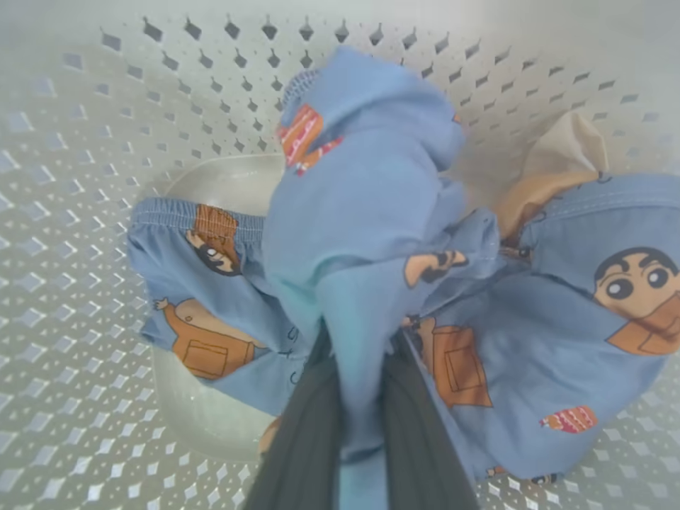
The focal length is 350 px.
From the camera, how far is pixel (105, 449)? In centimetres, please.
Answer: ~14.7 cm
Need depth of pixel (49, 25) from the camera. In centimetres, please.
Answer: ~9.1 cm
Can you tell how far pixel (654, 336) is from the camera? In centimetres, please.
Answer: ~11.2 cm
